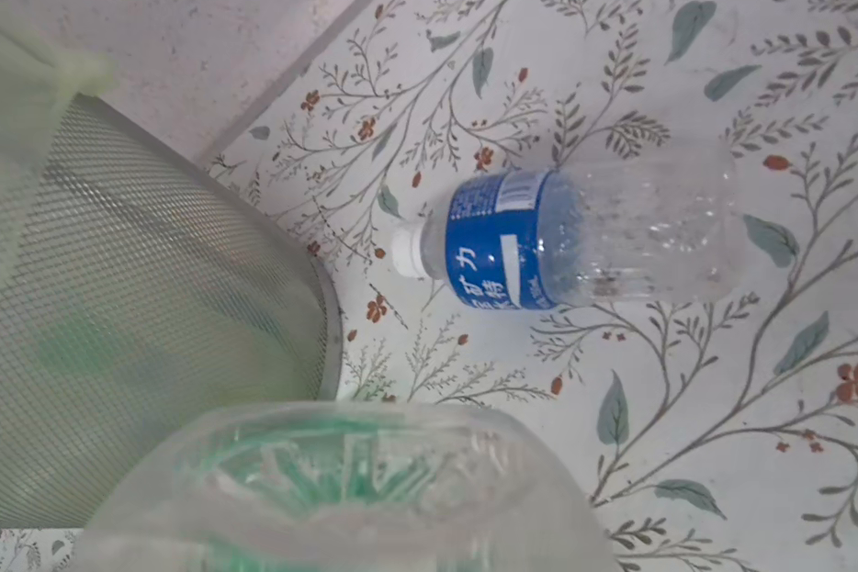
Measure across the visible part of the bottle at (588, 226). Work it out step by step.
Actual size ~ 16.3 cm
Opposite edges: (394, 237), (736, 219)
Size in the image = sqrt((736 - 394)**2 + (237 - 219)**2) = 342 px
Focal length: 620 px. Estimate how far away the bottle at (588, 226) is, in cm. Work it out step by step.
Distance = focal length * actual size / size in the image = 620 * 16.3 / 342 = 29.5 cm
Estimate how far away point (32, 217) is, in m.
0.242
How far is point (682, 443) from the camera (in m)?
0.273
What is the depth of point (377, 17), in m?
0.473
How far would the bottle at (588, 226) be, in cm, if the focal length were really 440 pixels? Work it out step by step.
Distance = focal length * actual size / size in the image = 440 * 16.3 / 342 = 21.0 cm
